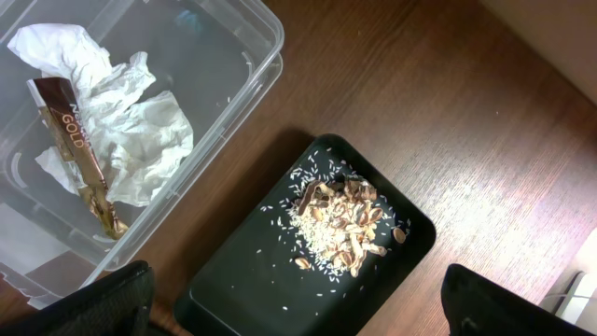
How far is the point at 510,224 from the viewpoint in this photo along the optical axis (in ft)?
1.331

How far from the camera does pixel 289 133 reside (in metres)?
0.368

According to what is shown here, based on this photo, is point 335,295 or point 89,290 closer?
point 89,290

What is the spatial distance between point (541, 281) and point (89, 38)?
622 millimetres

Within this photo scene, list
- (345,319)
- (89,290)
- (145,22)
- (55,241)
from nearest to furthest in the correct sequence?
(89,290), (55,241), (145,22), (345,319)

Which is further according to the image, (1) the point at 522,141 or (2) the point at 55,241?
(1) the point at 522,141

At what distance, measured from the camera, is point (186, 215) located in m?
0.359

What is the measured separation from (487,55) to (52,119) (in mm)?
502

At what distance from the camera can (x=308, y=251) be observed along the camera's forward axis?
37.3 centimetres

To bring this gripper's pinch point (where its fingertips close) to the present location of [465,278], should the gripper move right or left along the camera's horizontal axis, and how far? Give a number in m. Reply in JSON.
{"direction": "right", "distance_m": 0.047}

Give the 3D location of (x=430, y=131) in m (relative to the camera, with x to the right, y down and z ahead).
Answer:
(0.173, -0.046, 0.388)

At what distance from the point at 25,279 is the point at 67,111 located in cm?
15.2

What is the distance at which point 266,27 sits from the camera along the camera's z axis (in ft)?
0.872

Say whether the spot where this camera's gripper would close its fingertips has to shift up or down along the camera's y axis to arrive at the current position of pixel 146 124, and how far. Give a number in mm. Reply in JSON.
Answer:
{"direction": "up", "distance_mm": 81}

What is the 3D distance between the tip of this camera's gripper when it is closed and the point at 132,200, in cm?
25.9

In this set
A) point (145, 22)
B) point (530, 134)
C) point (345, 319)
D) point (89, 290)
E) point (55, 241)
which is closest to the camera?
point (89, 290)

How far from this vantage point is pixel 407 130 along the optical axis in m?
0.384

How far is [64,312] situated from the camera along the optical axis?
6.2cm

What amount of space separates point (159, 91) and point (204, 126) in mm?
64

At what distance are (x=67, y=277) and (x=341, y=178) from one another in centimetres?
30.4

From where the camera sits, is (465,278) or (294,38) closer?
(465,278)

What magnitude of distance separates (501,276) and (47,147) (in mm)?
588

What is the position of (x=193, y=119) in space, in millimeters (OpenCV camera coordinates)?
(-120, -56, 355)

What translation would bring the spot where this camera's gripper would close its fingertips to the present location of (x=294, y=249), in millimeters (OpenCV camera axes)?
(-2, 67, 277)

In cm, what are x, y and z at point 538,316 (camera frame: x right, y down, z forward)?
(5.0, 3.1, 6.2)

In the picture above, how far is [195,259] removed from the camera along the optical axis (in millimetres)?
363

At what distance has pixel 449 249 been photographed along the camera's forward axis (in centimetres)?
39.8
